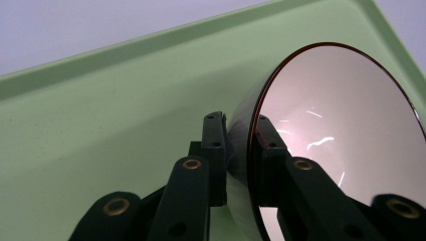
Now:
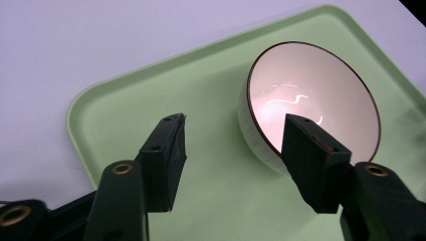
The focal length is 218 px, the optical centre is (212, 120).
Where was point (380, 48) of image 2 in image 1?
[406, 48]
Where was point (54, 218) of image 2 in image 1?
on the gripper
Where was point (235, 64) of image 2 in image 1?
[217, 61]
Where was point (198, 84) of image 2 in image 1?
[158, 92]
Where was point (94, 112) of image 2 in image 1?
out of view
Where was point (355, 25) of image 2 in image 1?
[377, 14]
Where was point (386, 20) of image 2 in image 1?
[410, 10]
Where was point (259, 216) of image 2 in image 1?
out of view
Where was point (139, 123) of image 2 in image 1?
[52, 157]
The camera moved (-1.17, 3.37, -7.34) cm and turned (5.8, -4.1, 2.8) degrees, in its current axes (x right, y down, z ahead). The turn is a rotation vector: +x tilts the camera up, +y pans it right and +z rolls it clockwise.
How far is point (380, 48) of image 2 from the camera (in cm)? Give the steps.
In image 1: (406, 48)
Lens distortion: small
Corrected for the turn = (406, 48) rotated by (-5.8, 4.1, -2.8) degrees = (426, 58)
Parallax in x = 426 − 380 = 46 px
Pixels from centre = 426 − 212 = 214 px
Depth = (focal length × move right − pixels from centre × move ahead) ÷ parallax = (218 × (-1.17) − 214 × (-7.34)) ÷ 46 = (-255.06 − (-1570.76)) ÷ 46 = 1315.7 ÷ 46 = 28.6 cm
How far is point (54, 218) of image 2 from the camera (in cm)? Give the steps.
In image 1: it moves with the camera, so can't triangulate
Estimated depth ≈ 6.0 cm
